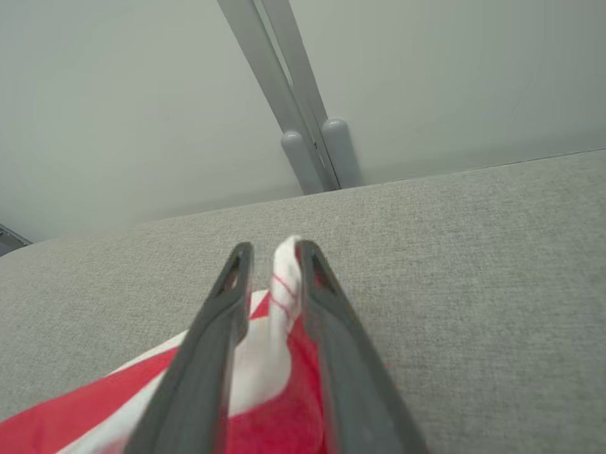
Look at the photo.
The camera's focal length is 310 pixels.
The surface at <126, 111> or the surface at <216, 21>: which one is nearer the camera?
surface at <216, 21>

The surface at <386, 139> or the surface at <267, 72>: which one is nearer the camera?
surface at <267, 72>

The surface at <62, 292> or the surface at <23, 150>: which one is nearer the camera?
surface at <62, 292>

